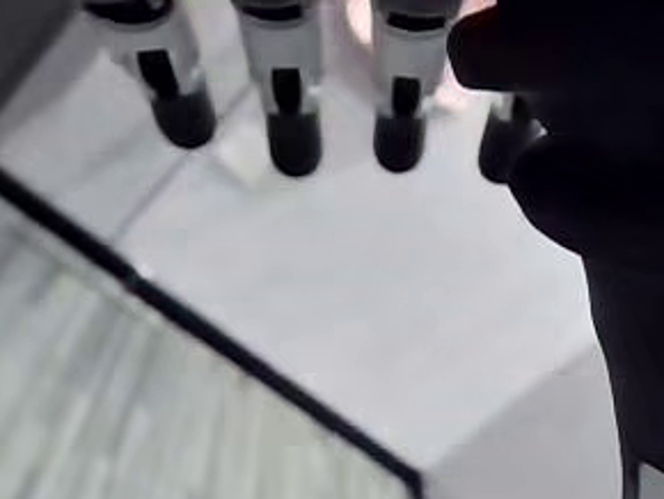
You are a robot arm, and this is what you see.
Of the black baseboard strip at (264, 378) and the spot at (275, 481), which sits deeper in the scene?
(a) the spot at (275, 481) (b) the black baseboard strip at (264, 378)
(b)

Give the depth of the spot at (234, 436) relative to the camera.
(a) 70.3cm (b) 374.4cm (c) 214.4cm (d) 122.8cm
(d)

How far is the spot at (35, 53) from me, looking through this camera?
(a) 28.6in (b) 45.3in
(a)

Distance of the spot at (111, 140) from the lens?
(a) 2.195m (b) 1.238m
(b)

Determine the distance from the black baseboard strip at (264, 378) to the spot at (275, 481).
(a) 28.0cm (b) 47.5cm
(a)

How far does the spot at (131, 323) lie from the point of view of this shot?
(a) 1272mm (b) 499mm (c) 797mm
(a)

